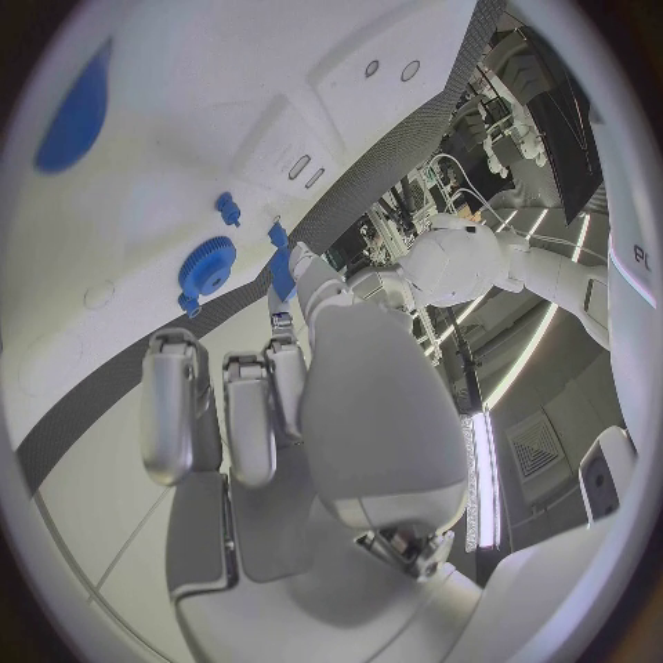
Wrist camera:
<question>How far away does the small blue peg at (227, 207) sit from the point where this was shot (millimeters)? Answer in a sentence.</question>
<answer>From the lens, the small blue peg at (227, 207) is about 117 millimeters away.</answer>
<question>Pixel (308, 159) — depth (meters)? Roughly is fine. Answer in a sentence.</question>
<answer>Seen from the camera, pixel (308, 159) lies at a depth of 0.14 meters.</answer>
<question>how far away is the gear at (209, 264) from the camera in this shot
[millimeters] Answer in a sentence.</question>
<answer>The gear at (209, 264) appears at a camera distance of 148 millimeters.</answer>
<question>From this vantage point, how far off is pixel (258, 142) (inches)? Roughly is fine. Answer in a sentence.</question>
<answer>Seen from the camera, pixel (258, 142) lies at a depth of 4 inches.</answer>
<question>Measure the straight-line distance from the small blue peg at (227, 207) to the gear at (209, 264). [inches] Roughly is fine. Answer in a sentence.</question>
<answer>The straight-line distance between the small blue peg at (227, 207) and the gear at (209, 264) is 2 inches.</answer>
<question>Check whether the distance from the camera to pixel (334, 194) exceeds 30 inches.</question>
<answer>no</answer>
